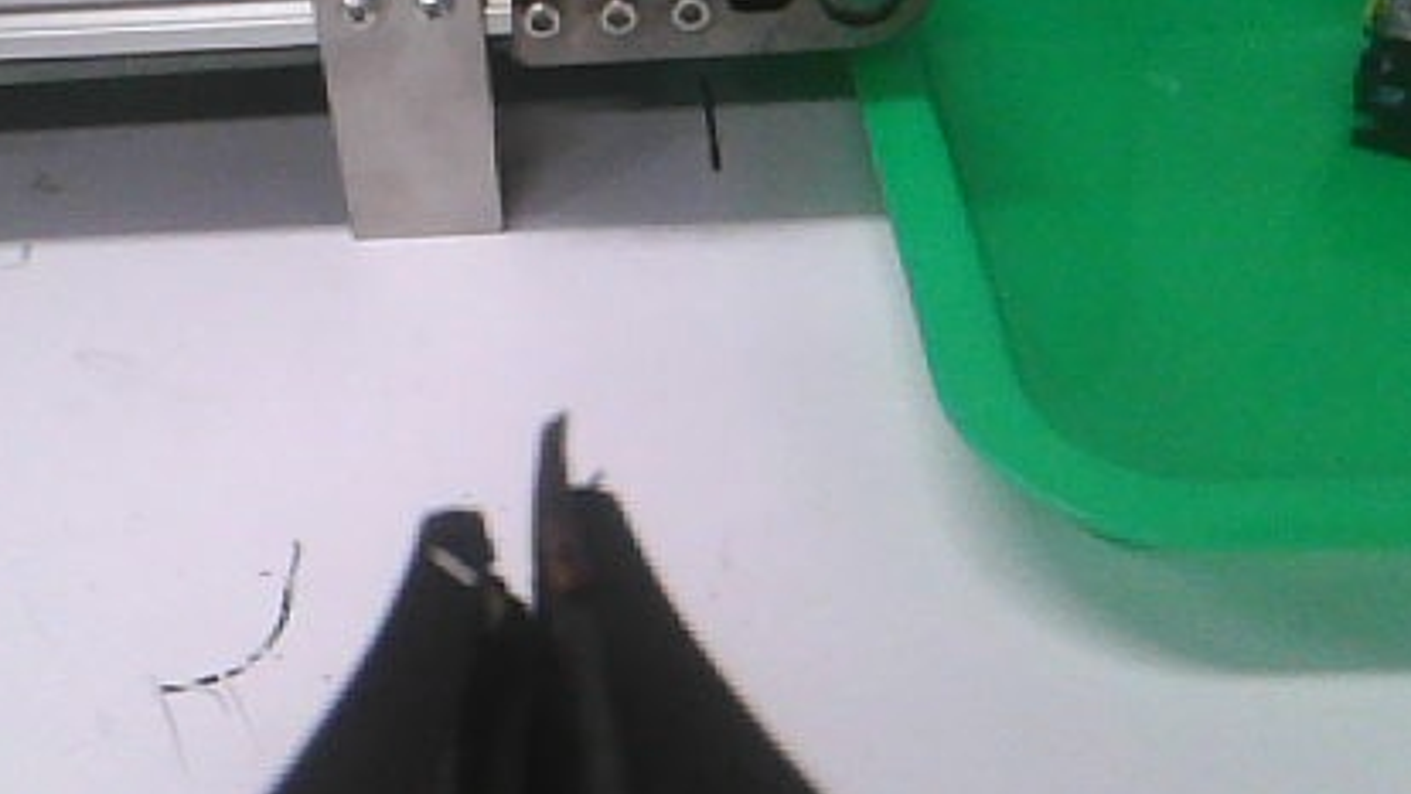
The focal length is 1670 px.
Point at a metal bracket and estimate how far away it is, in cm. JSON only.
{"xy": [403, 39], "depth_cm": 33.4}
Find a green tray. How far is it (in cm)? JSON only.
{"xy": [1228, 328], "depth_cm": 32.6}
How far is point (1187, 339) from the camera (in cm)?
32.5
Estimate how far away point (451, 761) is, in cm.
8.0
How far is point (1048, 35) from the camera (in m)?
0.410
